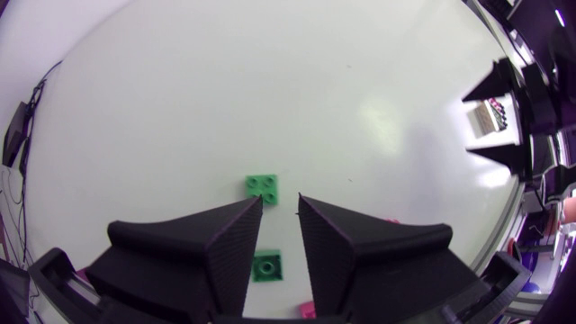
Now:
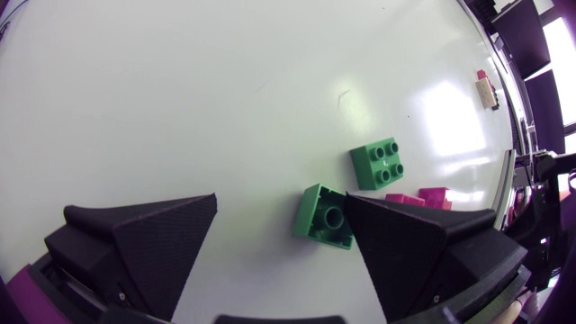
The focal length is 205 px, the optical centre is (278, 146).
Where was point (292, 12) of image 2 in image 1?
[250, 108]
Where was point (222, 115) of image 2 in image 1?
[205, 194]
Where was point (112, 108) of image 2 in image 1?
[147, 186]
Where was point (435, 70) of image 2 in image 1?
[404, 120]
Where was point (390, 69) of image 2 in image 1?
[337, 140]
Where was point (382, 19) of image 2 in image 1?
[342, 83]
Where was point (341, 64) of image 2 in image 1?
[285, 149]
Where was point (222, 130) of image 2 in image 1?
[205, 202]
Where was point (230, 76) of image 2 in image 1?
[208, 170]
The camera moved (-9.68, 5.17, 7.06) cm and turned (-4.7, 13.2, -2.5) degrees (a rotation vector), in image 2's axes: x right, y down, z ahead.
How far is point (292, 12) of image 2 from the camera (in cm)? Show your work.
In image 1: (250, 108)
Lens distortion: too large to triangulate
Depth by eye ≈ 15.3 cm
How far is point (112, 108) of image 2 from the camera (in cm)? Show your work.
In image 1: (147, 186)
Lens distortion: too large to triangulate
Depth by eye ≈ 10.3 cm
